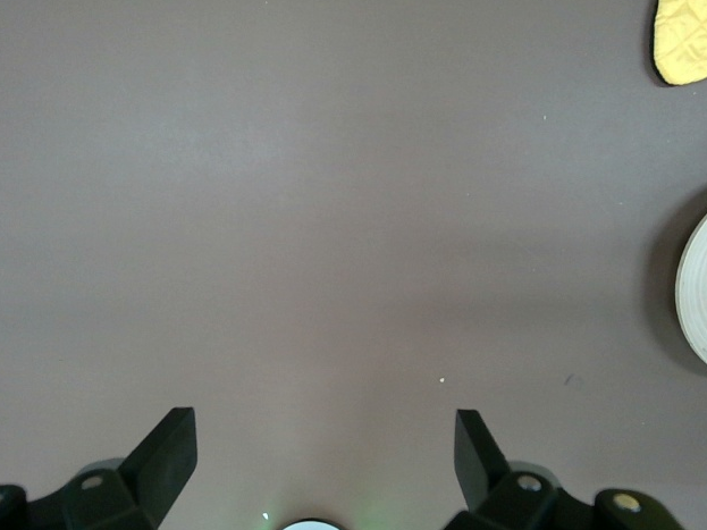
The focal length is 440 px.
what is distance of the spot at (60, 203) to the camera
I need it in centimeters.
61.9
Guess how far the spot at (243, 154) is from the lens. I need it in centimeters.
60.1
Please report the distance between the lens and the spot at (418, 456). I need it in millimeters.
679
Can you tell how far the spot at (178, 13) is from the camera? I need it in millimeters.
571
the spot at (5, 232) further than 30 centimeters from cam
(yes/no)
Yes
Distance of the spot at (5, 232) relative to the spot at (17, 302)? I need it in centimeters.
10.5
